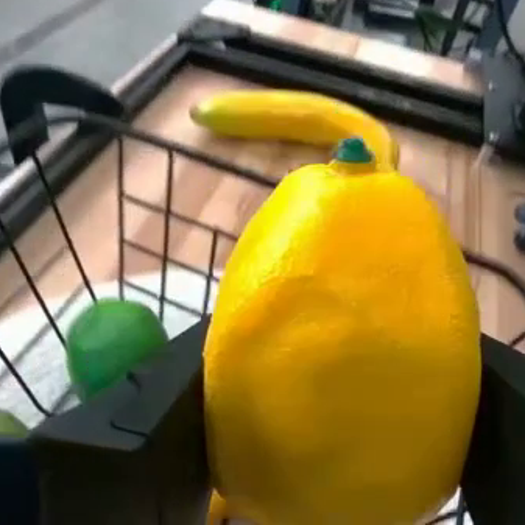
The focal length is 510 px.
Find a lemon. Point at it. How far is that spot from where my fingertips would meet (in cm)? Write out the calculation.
Where the fingertips would meet: at (338, 337), depth ≈ 11.0 cm
Lemon: at (345, 355), depth ≈ 7.2 cm
Forward = object depth - fingertip depth = 7.2 - 11.0 = -3.8 cm
Right of the fingertips ≈ -0.3 cm
Down from the fingertips ≈ -0.4 cm
Distance = √(forward² + right² + down²) = √((-3.8)² + (-0.3)² + (-0.4)²) = 3.8 cm
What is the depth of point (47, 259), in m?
0.32
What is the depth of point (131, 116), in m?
0.43
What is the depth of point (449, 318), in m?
0.07
